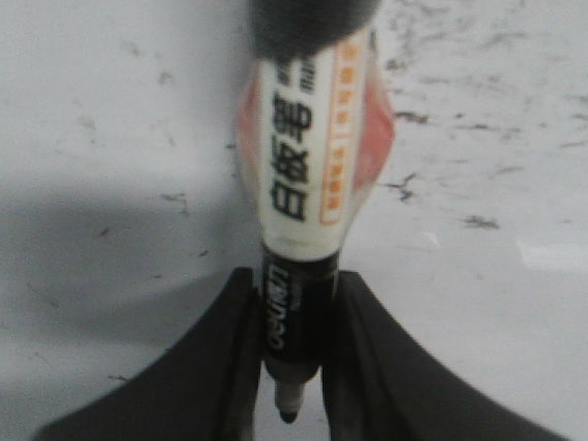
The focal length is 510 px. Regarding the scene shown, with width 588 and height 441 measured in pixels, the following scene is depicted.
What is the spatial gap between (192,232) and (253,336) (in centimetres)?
3.5

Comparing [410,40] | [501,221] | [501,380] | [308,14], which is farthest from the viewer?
[501,380]

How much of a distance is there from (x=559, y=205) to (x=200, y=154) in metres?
0.078

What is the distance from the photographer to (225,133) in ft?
0.348

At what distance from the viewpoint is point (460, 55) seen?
0.305 feet

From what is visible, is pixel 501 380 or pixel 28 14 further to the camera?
pixel 501 380

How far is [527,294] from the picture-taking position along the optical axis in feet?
0.410

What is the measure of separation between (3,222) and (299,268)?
0.257ft

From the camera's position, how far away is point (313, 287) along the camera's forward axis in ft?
0.315

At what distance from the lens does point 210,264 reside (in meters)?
0.127

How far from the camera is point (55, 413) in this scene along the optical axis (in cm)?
17.0

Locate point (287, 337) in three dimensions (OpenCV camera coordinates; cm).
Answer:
(-0.1, 2.3, 10.3)

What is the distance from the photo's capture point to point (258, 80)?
0.253 ft

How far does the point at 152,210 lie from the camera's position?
0.391 ft

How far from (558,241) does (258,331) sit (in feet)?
0.229

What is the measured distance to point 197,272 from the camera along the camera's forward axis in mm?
129

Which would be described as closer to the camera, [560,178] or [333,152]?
[333,152]

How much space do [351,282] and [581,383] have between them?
0.263 feet

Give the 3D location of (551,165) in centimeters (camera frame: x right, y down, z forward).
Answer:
(5.3, -1.1, 10.4)

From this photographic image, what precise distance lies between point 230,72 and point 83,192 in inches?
1.84

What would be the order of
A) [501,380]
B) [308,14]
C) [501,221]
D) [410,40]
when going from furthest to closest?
[501,380] → [501,221] → [410,40] → [308,14]

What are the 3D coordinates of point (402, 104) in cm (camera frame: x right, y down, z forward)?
(2.1, -2.3, 9.9)

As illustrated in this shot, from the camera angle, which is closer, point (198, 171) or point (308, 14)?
point (308, 14)
